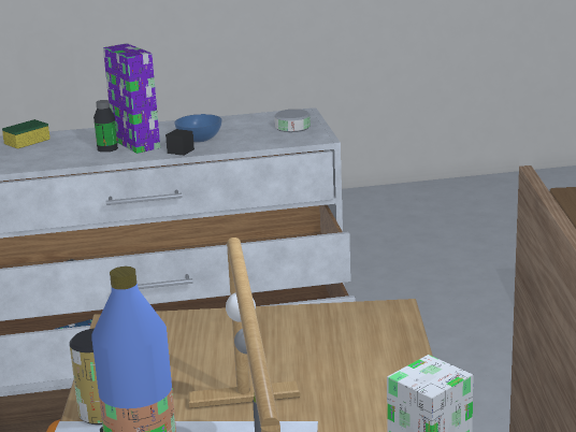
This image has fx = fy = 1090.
Give the depth of the bottle located at (134,379) relative to the camera. Answer in m.
~1.26 m
Give the depth of the point at (164,331) relative to the camera. Answer in m.
~1.28 m
Give the depth of the point at (57,306) relative to the camera. Answer in m.
~2.33 m
Give the depth of the point at (555,296) relative to the camera. Answer in m.
~1.59 m
Give the depth of the point at (46,287) relative to the camera. Answer in m.
~2.31 m
Give the depth of the point at (110,415) relative to the camera. Answer in m.
~1.29 m
